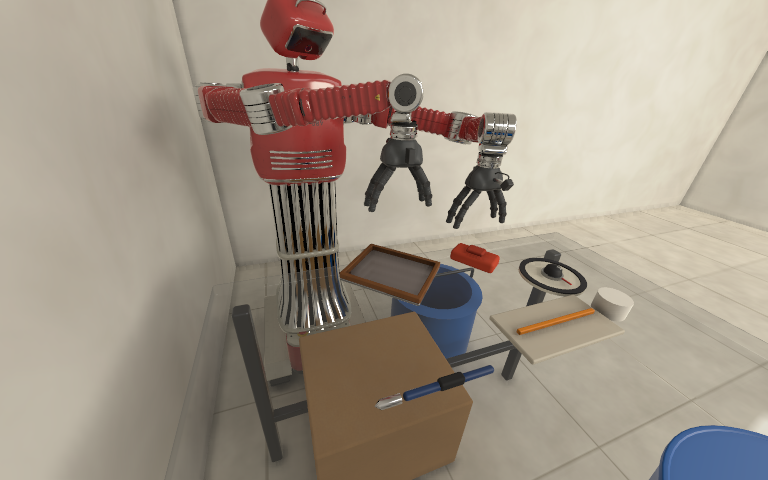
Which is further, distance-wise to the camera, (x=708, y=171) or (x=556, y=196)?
(x=708, y=171)

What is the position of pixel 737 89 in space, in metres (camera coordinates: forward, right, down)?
(3.043, 3.748, -1.595)

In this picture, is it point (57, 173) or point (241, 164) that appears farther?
point (241, 164)

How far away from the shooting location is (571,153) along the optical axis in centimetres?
265.6

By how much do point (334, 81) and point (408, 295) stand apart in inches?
29.17

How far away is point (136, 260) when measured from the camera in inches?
28.58

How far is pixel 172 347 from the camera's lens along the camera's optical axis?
865 millimetres

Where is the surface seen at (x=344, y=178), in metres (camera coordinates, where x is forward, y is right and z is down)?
(2.026, -0.279, -0.434)

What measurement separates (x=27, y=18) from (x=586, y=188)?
3.650 m

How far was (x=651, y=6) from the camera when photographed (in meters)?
2.227

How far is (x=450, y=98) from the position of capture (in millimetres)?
2020

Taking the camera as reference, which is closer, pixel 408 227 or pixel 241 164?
pixel 241 164

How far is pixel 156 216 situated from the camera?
87.4 cm

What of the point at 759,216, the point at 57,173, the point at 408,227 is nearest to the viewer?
the point at 57,173

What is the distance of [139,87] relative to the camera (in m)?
0.874

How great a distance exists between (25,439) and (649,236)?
395.9 centimetres

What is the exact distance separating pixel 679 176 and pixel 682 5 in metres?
1.935

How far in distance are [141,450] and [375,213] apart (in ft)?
5.913

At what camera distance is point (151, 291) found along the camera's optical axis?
782 mm

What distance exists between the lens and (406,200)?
228.4cm

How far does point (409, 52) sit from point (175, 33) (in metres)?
1.235

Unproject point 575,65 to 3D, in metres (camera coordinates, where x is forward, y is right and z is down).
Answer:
(2.240, 1.494, -1.361)

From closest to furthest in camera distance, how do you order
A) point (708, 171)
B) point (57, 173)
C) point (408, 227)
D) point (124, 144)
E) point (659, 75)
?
point (57, 173) < point (124, 144) < point (408, 227) < point (659, 75) < point (708, 171)
